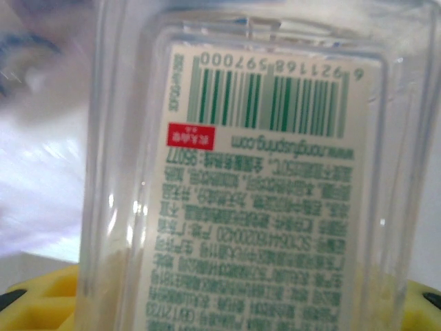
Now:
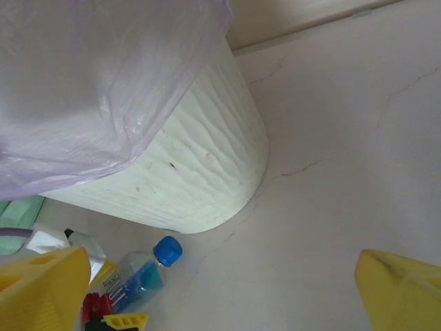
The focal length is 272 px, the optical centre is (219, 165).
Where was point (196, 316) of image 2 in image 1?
out of view
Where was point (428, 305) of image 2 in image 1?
on the gripper
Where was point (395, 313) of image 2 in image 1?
on the gripper
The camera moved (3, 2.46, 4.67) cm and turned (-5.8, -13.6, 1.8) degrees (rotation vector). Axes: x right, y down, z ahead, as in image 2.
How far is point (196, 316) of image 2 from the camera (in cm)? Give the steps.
Same point in image 1: out of view, so can't triangulate
Depth by eye ≈ 30.7 cm
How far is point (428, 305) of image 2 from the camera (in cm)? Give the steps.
Same point in image 1: it moves with the camera, so can't triangulate
Depth by eye ≈ 6.3 cm
